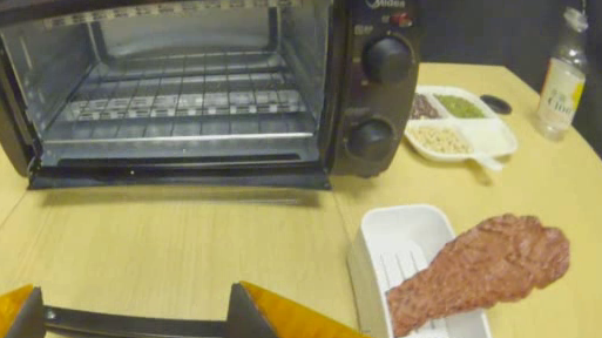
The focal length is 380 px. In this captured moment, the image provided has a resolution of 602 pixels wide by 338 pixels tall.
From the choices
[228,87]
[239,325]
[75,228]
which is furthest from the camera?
[228,87]

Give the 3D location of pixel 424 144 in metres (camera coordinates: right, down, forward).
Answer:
(0.143, -0.027, 0.409)

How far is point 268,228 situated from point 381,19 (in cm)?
20.3

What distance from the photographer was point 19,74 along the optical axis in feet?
0.770

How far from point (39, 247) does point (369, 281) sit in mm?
260

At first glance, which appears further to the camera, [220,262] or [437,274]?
[220,262]

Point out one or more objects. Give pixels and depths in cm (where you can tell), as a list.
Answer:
- meat (479, 266)
- small bottle (562, 82)
- toaster oven (197, 75): 42.8 cm
- white tray (399, 234): 27.8 cm

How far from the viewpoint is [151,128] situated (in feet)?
1.108

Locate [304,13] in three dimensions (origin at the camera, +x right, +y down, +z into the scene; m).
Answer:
(0.014, -0.159, 0.322)

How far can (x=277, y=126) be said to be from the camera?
344 millimetres

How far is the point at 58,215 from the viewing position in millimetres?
285

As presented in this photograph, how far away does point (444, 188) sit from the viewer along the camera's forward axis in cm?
37.3

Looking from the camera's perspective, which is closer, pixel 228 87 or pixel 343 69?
pixel 343 69

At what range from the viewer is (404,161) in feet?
1.318

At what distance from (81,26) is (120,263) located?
0.321 meters

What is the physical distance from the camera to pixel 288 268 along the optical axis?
280mm

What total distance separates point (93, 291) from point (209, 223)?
11.4 cm

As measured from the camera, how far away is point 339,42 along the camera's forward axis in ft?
0.854
